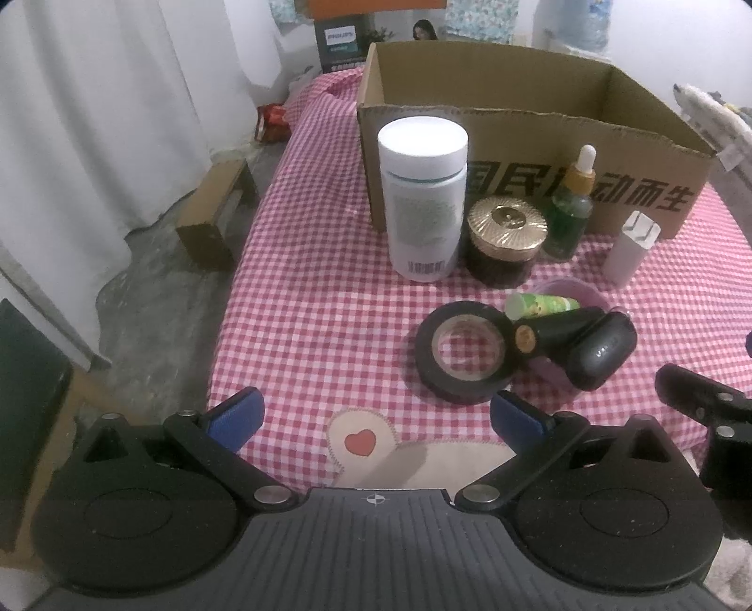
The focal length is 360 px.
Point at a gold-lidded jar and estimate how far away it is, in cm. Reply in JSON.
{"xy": [507, 230], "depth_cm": 23.3}
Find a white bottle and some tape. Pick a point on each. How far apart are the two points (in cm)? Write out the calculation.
White bottle: at (421, 151), depth ≈ 17.8 cm
Tape: at (452, 385), depth ≈ 21.9 cm
Offset in the image plane ≈ 13.4 cm
Depth offset = 21.9 - 17.8 = 4.1 cm
Distance = √(offset in the image plane² + depth offset²) = √(13.4² + 4.1²) = 14.0 cm
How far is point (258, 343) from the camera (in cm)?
26.1
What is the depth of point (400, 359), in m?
0.246
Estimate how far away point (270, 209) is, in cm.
34.0
